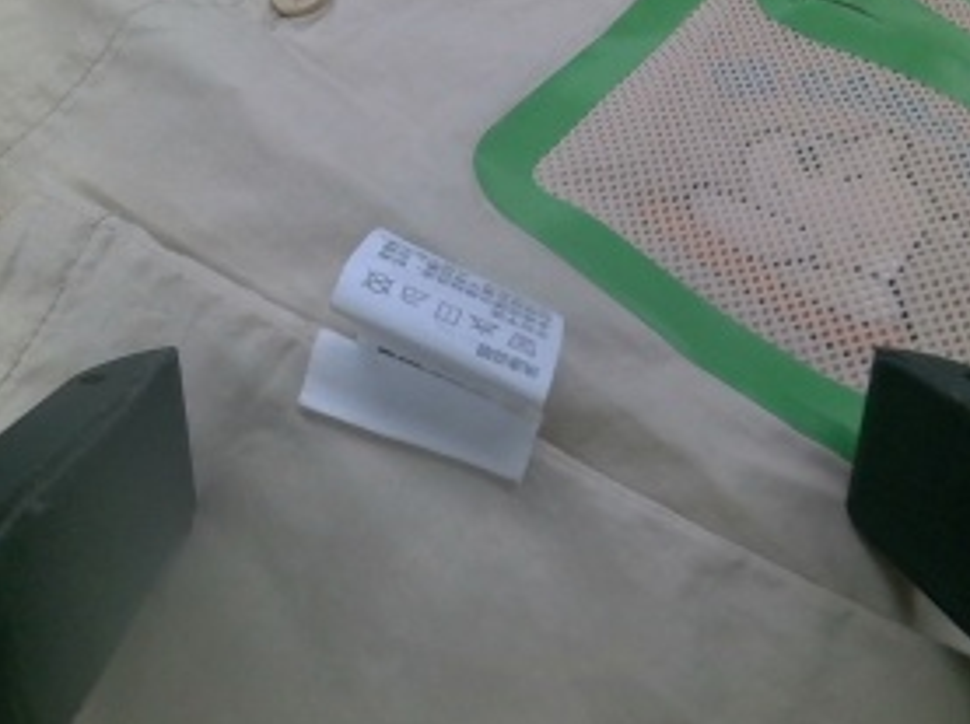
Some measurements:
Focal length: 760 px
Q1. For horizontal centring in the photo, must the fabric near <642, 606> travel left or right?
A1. left

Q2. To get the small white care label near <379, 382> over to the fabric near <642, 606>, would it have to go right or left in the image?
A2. right

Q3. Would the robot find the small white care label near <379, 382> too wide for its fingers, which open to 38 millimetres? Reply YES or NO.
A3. NO

